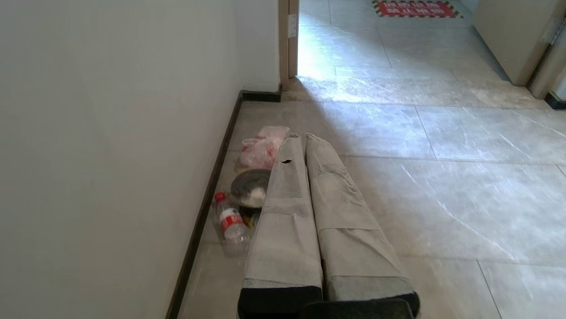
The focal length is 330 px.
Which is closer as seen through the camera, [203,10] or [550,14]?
[203,10]

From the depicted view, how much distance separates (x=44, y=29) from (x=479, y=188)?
1182 mm

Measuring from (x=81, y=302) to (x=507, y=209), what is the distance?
3.680 ft

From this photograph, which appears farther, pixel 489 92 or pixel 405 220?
pixel 489 92

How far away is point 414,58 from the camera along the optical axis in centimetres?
182.8

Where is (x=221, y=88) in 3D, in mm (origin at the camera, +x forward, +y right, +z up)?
(1152, -216, 249)

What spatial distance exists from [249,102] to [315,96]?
307 mm

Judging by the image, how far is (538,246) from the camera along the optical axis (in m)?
0.914

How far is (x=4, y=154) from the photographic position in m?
0.316

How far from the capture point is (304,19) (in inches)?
92.31

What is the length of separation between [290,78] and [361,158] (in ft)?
2.148

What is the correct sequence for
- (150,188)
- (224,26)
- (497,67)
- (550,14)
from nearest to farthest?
(150,188)
(224,26)
(550,14)
(497,67)

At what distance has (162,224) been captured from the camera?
0.701 m

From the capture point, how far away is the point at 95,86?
454 millimetres

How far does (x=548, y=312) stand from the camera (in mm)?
780

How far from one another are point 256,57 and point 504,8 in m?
1.383

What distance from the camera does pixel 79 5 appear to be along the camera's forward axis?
1.359 feet

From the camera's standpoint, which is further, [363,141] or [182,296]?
[363,141]

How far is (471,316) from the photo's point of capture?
2.531 ft

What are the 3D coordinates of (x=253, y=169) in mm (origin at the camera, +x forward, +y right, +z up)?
(1037, -92, -32)

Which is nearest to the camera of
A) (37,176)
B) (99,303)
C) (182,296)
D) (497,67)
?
(37,176)

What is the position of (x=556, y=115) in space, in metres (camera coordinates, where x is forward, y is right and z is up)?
(1.398, 1.144, 0.185)

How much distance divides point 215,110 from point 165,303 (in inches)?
23.55
